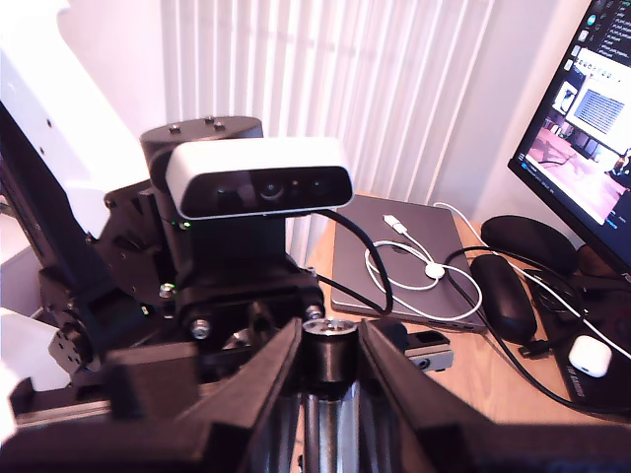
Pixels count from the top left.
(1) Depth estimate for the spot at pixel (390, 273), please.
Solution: 706 millimetres
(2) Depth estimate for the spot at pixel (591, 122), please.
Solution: 617 millimetres
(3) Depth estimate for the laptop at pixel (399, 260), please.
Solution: 736 millimetres
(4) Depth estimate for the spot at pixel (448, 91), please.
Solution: 887 millimetres
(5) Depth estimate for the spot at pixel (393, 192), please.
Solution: 1030 millimetres
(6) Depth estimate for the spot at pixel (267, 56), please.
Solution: 940 millimetres
